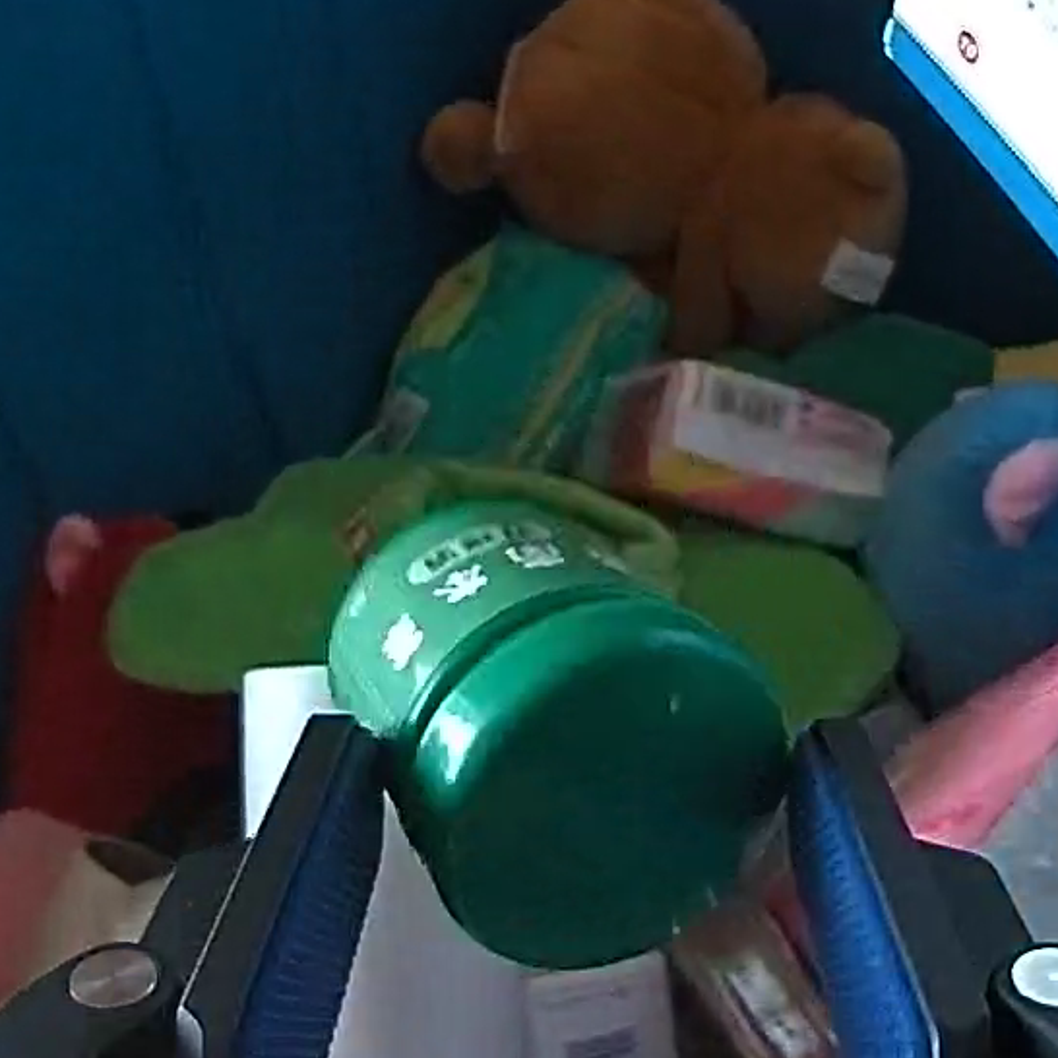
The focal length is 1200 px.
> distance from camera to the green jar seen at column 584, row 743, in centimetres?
The depth is 11.0 centimetres.
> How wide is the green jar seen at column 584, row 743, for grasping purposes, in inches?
Just about 1.4 inches.
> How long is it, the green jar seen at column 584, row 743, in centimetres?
close to 5.1 centimetres
